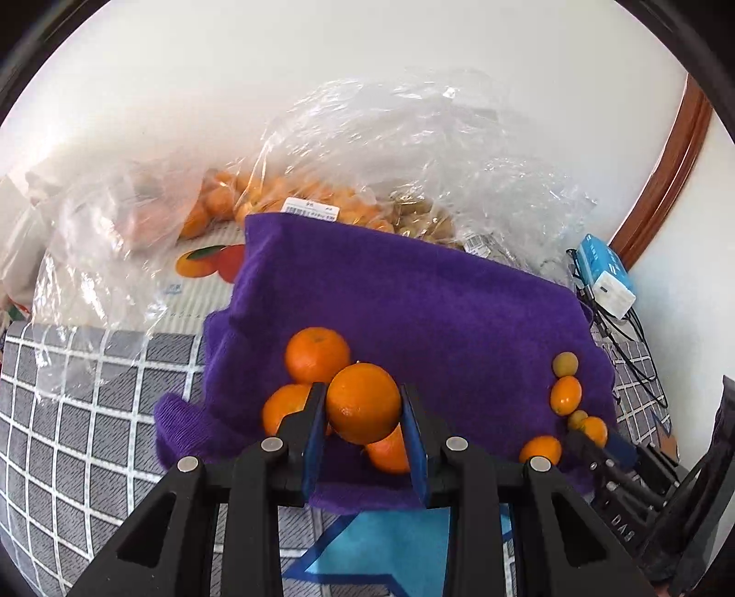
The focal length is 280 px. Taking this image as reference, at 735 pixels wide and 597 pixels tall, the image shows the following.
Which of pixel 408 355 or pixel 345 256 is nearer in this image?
pixel 408 355

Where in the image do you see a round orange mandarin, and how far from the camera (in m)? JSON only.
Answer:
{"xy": [363, 402], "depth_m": 0.102}

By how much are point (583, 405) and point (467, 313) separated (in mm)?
160

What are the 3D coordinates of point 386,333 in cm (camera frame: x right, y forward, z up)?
(1.9, 21.8, -1.1)

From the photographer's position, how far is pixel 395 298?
9.53 inches

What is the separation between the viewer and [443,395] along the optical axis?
7.70 inches

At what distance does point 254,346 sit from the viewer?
0.17 meters

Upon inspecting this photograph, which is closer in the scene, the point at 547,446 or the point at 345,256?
the point at 547,446

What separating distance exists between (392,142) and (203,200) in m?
0.21

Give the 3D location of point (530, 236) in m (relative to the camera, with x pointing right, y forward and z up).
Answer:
(0.231, 0.327, 0.113)

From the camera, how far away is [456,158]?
275 mm

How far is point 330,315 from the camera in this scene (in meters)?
0.22

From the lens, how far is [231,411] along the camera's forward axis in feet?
0.45

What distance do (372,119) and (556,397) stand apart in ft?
1.04

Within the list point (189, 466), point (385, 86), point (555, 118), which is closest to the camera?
point (189, 466)

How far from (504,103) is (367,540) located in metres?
0.46

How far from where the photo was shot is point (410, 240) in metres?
0.24

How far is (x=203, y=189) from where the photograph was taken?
0.24m
